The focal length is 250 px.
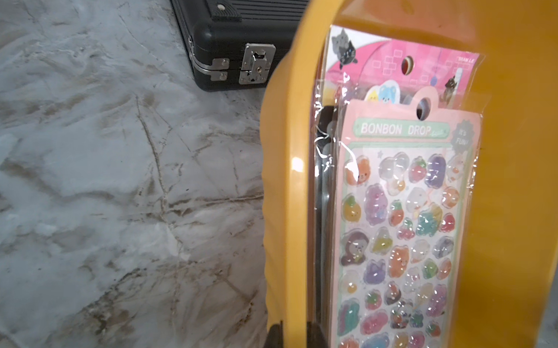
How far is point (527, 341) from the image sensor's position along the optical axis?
126 mm

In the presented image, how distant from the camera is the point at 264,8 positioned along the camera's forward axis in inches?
8.86

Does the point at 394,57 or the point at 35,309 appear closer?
the point at 394,57

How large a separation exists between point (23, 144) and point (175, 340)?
166mm

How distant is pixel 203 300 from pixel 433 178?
166mm

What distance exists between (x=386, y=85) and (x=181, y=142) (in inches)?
6.60

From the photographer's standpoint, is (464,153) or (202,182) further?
(202,182)

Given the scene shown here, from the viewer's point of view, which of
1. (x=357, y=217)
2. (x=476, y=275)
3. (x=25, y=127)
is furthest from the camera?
(x=25, y=127)

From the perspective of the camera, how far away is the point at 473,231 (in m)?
0.15

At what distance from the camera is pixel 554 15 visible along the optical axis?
0.11 meters

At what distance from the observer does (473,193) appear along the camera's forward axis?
0.14 m

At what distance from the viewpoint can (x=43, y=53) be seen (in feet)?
0.74

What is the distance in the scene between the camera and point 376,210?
4.82 inches

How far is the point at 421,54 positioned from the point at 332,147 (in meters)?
0.07

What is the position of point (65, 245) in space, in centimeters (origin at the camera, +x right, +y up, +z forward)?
(-13.7, -4.4, 17.0)

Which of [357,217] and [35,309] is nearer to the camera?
[357,217]

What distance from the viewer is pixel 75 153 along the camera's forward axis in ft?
0.65

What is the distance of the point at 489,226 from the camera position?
14.0 cm

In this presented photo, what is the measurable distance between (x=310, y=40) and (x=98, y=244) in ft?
0.60

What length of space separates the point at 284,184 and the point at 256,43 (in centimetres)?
17.8

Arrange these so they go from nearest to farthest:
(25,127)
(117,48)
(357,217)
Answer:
(357,217)
(25,127)
(117,48)

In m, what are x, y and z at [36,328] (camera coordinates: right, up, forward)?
(-0.139, -0.084, 0.148)

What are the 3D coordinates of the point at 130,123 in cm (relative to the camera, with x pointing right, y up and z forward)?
(-11.9, 3.7, 21.8)
